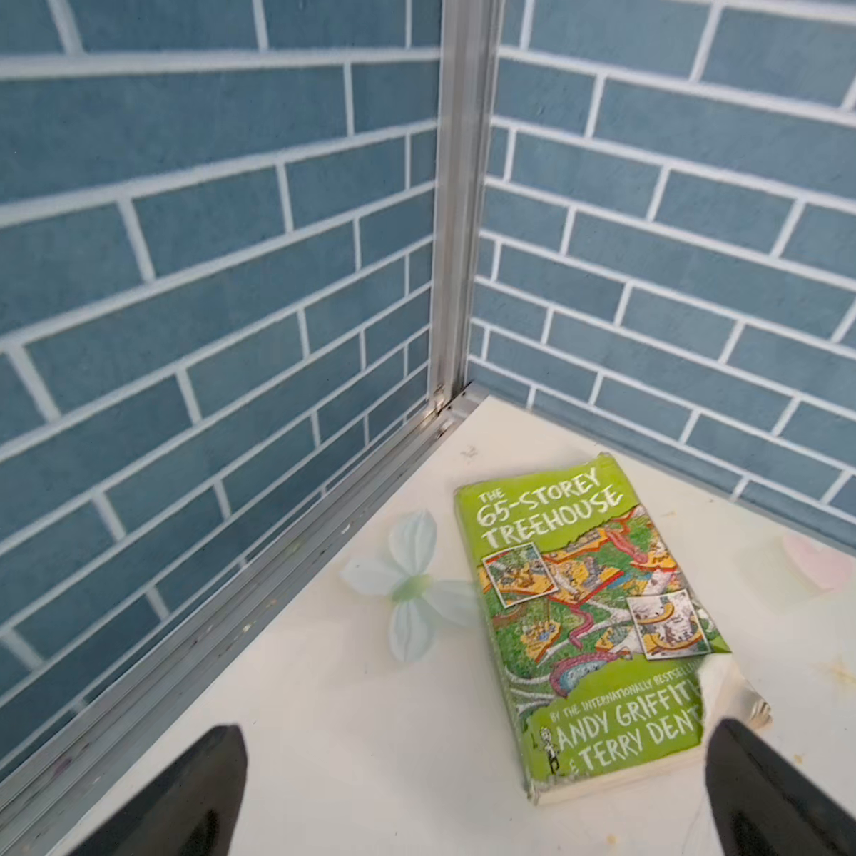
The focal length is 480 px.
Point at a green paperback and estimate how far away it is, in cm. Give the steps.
Pixel: (589, 615)
Edge pixels: (564, 469), (641, 773)
Span in pixels = √((641 − 564)² + (773 − 469)²) = 314 px
Real span ≈ 19.4 cm
Depth = focal length × real span / span in pixels = 480 × 19.4 / 314 = 29.7 cm
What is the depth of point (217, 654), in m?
0.298
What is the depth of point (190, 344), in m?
0.268
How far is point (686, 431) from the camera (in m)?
0.440
